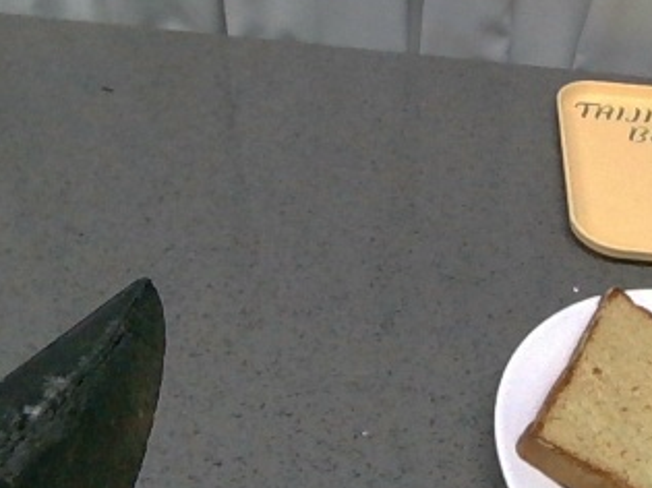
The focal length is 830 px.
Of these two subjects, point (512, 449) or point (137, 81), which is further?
point (137, 81)

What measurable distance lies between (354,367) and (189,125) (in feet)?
0.942

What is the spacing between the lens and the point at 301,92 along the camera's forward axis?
2.300 ft

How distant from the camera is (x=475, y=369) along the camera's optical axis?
0.454m

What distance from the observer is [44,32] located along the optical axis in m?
0.796

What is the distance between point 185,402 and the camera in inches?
17.46

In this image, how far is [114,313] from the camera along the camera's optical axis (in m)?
0.093

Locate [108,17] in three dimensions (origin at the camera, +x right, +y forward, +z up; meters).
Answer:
(-0.204, 0.794, 0.216)

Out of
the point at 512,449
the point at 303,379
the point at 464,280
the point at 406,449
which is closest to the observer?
the point at 512,449

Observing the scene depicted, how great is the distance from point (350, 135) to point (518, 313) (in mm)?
223

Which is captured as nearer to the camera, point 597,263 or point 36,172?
point 597,263

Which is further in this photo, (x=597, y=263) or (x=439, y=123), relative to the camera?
(x=439, y=123)

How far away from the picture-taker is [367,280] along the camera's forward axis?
51.4 cm

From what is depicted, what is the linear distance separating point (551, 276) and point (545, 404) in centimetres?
15.5

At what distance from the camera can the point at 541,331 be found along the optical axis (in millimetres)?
429

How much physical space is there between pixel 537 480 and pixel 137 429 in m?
0.305

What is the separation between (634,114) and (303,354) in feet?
1.246

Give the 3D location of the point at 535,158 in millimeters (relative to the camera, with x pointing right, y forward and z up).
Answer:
(161, 621, 66)

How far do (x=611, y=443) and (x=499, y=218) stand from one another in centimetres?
24.4

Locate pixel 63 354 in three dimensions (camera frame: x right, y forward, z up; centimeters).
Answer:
(-2.6, 8.7, -1.1)

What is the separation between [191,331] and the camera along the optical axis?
1.586 feet

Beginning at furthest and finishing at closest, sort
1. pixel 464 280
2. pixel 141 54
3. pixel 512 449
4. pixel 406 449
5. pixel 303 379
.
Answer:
pixel 141 54
pixel 464 280
pixel 303 379
pixel 406 449
pixel 512 449

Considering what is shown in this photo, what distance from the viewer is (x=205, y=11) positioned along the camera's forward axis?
0.777m
